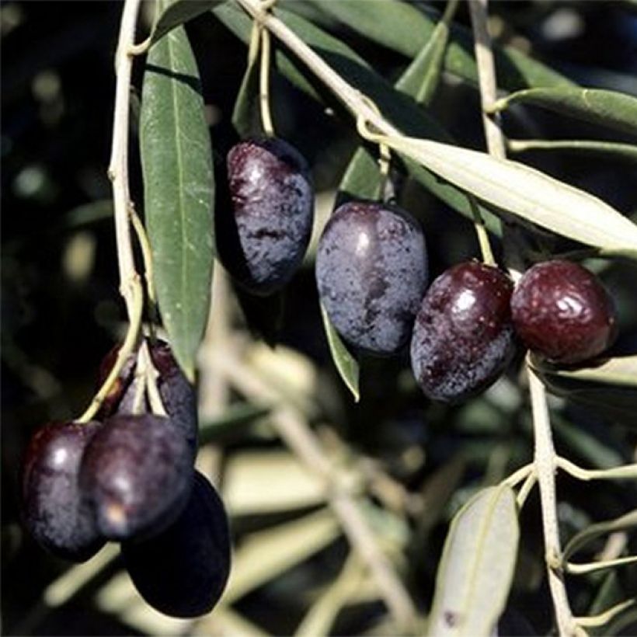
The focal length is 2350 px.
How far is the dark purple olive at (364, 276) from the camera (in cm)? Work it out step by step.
Endpoints: (373, 201), (373, 353)
Real span: about 2.1 cm
Span in the image = 353 - 201 = 152 px
Distance from the camera = focal length * real span / span in the image = 2350 * 2.1 / 152 = 32.5 cm
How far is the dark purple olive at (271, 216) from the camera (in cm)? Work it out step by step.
Endpoints: (264, 137), (264, 295)
Real span: about 2.2 cm
Span in the image = 295 - 137 = 158 px
Distance from the camera = focal length * real span / span in the image = 2350 * 2.2 / 158 = 32.7 cm
